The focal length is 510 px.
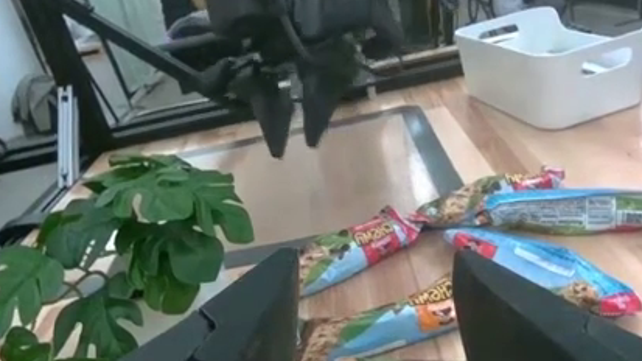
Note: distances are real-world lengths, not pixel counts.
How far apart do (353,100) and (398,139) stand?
0.555 feet

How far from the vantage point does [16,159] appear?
77.2cm

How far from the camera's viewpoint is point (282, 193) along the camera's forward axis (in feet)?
1.674

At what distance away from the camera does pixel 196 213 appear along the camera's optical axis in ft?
0.845

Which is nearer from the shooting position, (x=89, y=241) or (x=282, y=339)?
(x=282, y=339)

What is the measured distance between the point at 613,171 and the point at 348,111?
34.9 centimetres

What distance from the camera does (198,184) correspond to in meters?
0.270

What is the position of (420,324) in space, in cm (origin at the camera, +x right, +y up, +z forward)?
(5.8, -8.4, 29.3)

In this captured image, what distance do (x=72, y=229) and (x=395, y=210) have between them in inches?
9.31

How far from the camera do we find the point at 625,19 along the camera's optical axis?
338.2 centimetres

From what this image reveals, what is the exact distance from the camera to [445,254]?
14.53 inches

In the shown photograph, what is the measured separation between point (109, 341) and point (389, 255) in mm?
203

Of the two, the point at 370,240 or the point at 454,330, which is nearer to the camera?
the point at 454,330

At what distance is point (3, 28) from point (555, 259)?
4.399 meters

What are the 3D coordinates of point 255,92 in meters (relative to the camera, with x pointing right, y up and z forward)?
(-0.057, 0.077, 0.443)

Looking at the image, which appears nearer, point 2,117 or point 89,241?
point 89,241

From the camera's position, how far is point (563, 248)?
322mm

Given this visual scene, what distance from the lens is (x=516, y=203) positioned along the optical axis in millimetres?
357

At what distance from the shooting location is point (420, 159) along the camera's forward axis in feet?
1.687

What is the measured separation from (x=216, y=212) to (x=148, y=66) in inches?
20.56

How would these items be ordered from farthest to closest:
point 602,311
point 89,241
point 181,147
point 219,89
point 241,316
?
point 181,147
point 219,89
point 602,311
point 89,241
point 241,316

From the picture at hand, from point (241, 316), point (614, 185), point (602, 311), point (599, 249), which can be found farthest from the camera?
point (614, 185)

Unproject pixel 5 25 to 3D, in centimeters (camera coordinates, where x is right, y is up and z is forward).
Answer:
(-233.5, 114.5, 374.5)
